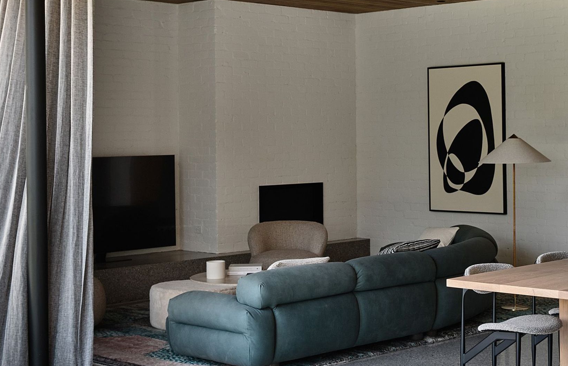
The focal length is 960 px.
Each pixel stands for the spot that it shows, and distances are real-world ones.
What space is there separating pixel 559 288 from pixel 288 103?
552 cm

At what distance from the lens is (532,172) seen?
909cm

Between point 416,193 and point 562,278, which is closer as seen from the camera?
point 562,278

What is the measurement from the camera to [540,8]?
29.2 ft

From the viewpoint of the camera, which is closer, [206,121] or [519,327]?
[519,327]

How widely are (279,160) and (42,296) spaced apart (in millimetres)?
4873

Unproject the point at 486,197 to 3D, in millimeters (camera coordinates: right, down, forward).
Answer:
(2022, 143, 9442)

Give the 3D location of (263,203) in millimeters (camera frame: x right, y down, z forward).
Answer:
(-206, 202, 9813)

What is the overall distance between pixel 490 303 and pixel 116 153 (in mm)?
3794

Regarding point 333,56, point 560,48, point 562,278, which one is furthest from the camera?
point 333,56

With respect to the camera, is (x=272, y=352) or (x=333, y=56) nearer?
(x=272, y=352)

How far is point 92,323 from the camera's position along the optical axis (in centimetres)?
531

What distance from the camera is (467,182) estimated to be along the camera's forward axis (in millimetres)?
9589

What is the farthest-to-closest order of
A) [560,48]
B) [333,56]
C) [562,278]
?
[333,56] > [560,48] > [562,278]

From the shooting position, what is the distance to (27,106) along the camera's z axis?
17.5ft

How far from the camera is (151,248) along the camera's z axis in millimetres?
9483

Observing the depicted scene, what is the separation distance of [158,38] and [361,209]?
2949 millimetres

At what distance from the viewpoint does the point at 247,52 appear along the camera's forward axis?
378 inches

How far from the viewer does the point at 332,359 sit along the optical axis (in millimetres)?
6406

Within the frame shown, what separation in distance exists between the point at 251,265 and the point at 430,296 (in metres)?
1.71

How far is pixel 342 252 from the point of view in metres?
10.2

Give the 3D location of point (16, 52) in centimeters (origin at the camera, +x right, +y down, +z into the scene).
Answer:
(-147, -73, 538)

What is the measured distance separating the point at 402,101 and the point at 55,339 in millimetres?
5735
